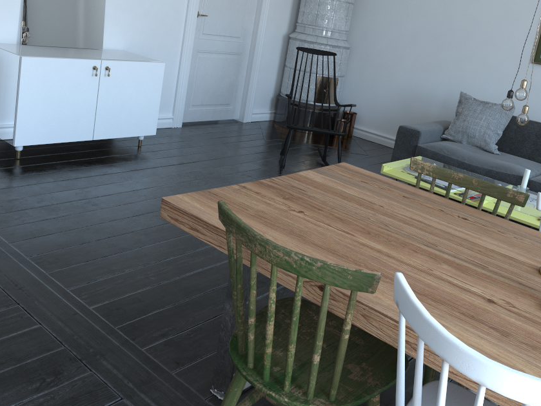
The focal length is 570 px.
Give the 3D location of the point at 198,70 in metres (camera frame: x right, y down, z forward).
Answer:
(-0.74, -1.34, 5.66)

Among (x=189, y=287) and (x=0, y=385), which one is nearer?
(x=0, y=385)

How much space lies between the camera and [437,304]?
1.36 metres

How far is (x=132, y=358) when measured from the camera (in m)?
2.16

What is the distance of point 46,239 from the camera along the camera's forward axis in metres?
2.92

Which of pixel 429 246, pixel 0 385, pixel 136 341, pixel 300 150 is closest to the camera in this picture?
pixel 429 246

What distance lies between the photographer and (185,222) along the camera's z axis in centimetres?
165

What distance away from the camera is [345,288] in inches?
48.6

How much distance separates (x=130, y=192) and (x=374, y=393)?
258cm

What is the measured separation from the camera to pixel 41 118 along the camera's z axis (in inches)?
153

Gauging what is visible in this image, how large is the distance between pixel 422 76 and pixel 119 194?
377 centimetres

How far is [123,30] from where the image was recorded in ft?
15.6

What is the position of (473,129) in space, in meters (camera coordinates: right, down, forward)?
(1.84, -0.66, 5.08)

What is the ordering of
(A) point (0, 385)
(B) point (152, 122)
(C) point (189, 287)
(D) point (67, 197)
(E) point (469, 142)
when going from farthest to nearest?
(E) point (469, 142)
(B) point (152, 122)
(D) point (67, 197)
(C) point (189, 287)
(A) point (0, 385)

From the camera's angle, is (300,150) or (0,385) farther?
(300,150)

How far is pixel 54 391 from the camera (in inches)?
76.9

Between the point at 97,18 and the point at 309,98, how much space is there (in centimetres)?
260

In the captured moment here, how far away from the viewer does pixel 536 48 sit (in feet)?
17.2

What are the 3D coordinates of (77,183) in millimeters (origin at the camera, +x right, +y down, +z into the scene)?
(-1252, -128, 3723)

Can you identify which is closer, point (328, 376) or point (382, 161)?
point (328, 376)

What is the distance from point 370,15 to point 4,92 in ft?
13.5

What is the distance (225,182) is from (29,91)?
149cm

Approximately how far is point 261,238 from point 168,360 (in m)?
1.07
